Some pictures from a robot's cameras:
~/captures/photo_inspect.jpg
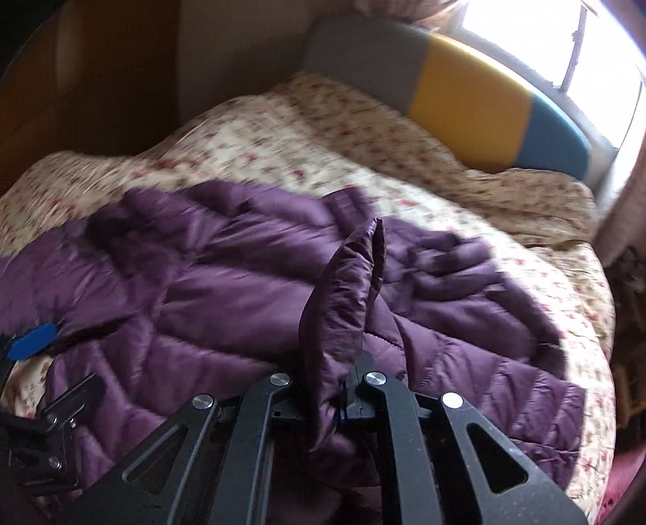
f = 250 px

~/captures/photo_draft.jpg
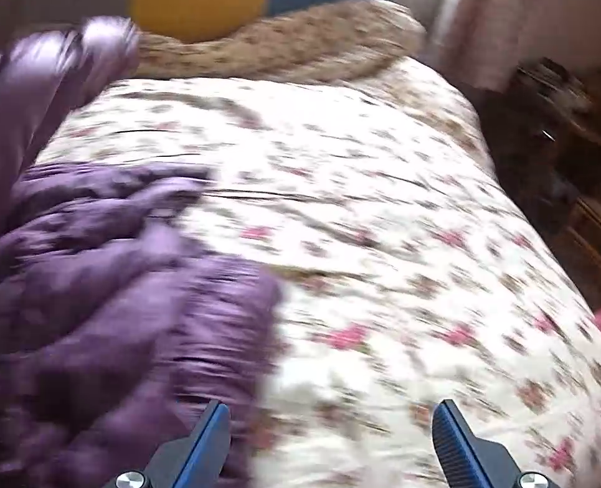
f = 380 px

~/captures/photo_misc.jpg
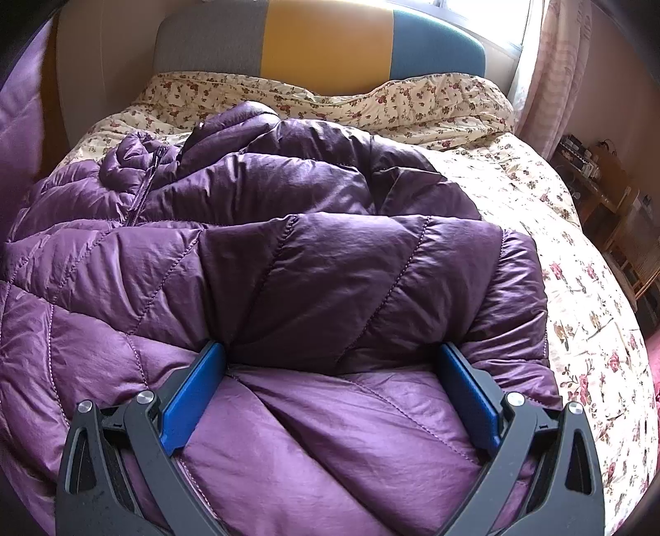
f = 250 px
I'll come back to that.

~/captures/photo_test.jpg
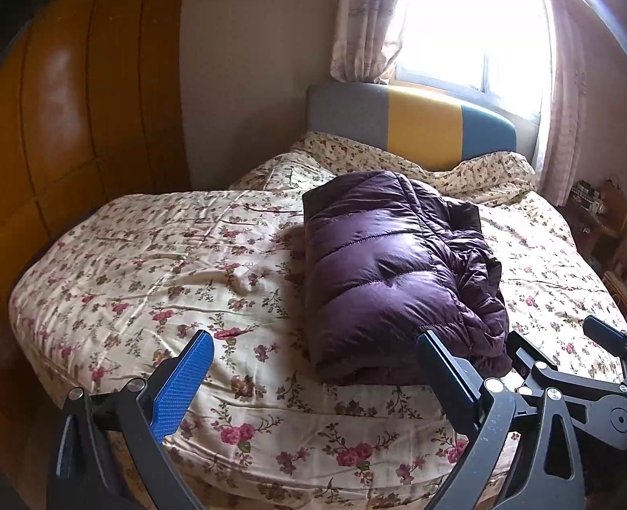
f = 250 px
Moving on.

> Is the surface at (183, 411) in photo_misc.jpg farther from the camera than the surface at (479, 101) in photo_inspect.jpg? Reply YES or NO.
NO
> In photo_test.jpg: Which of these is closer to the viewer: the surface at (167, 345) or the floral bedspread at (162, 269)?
surface at (167, 345)
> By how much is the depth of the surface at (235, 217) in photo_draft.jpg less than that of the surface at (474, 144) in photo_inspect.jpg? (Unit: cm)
25.6
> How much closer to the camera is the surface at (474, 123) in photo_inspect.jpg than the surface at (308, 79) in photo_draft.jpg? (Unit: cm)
45.5
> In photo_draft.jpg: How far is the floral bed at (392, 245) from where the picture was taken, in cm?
32.4
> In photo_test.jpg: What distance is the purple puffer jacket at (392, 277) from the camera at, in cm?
21.4
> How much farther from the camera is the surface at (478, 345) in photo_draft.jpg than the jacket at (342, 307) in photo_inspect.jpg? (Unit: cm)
15.5
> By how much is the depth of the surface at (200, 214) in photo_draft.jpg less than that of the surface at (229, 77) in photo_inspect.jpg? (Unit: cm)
60.6
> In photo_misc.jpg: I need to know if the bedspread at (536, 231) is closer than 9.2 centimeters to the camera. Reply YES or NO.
NO
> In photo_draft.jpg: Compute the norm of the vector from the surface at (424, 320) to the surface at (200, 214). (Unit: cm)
19.5
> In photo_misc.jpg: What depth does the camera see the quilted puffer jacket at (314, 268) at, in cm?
9.2
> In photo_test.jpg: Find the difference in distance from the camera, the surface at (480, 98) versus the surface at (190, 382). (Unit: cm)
94.1
